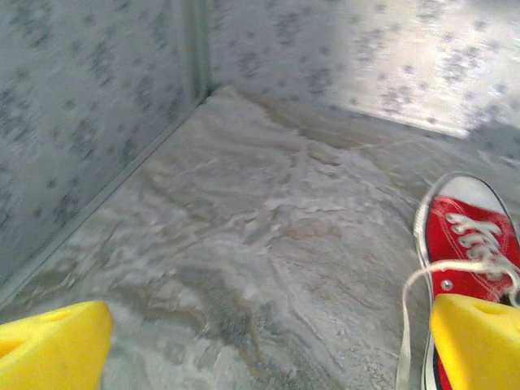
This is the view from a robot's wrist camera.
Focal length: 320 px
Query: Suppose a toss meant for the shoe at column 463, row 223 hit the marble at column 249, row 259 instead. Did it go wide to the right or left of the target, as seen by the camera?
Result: left
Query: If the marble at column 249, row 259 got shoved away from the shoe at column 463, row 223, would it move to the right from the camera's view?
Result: no
